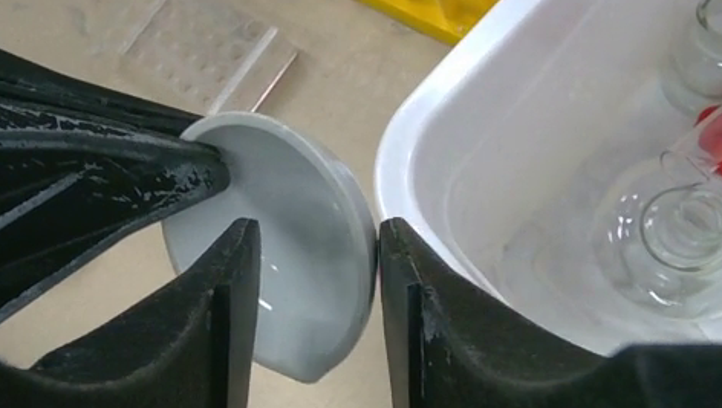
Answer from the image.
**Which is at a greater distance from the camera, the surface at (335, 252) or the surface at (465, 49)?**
surface at (465, 49)

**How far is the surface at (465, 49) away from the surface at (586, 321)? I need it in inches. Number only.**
7.7

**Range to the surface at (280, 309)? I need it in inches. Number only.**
6.4

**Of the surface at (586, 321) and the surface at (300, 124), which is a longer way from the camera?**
surface at (300, 124)

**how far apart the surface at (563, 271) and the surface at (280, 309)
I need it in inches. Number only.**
9.8

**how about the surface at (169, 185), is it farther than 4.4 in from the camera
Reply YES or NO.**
YES

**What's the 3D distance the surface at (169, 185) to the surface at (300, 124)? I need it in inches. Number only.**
11.5

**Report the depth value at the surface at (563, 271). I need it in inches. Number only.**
14.7

